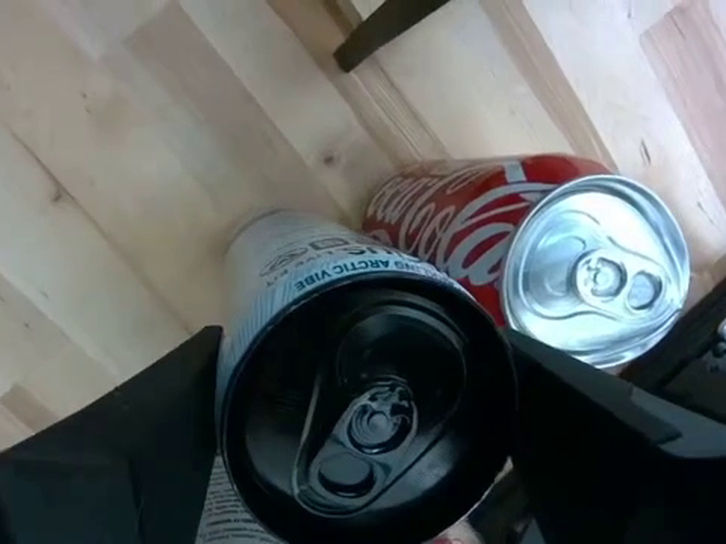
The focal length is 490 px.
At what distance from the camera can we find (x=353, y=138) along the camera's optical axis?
0.756 feet

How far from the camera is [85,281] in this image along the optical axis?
0.209 meters

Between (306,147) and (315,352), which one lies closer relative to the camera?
(315,352)

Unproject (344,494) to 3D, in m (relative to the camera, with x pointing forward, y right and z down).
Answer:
(0.088, -0.003, 0.040)

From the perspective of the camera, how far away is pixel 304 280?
0.277ft

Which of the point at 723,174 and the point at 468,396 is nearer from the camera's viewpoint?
the point at 468,396

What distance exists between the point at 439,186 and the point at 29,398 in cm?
20.3

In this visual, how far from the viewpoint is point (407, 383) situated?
0.087 metres

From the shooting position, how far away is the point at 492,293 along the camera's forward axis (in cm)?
12.8

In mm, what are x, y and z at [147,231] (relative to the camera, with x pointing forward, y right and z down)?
(213, -97, -18)

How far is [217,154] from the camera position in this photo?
0.706 ft

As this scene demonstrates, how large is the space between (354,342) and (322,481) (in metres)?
0.026

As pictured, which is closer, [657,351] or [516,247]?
[516,247]

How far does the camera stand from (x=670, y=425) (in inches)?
2.66

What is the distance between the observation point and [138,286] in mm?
216

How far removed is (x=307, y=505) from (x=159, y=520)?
0.092 ft
